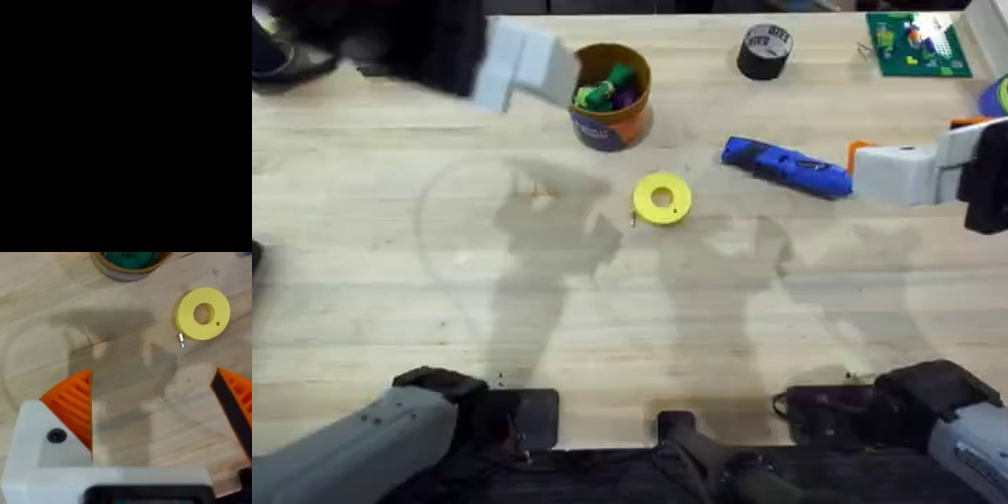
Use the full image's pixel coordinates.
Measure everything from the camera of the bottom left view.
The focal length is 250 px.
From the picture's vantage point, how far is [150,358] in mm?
482

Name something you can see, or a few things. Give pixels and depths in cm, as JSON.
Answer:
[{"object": "tiny screw", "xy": [182, 339], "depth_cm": 48.3}]

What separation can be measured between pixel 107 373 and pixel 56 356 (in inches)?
3.92

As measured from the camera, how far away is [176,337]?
1.601 ft

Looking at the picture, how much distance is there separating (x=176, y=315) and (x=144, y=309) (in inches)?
2.29

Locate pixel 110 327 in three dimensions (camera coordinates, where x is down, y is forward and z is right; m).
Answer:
(-0.092, 0.472, -0.028)

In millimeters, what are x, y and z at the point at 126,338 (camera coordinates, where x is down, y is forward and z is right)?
(-73, 476, 0)

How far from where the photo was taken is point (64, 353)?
0.461 meters

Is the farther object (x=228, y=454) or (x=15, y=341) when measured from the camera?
(x=228, y=454)

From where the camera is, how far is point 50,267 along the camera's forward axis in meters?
0.457

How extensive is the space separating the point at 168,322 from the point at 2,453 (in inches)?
15.41

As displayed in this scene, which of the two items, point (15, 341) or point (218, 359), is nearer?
point (15, 341)

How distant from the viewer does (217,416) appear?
499 millimetres

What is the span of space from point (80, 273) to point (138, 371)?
210 mm

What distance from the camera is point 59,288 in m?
0.459

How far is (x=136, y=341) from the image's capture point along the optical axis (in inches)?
18.83

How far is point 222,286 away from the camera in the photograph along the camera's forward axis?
49.9cm
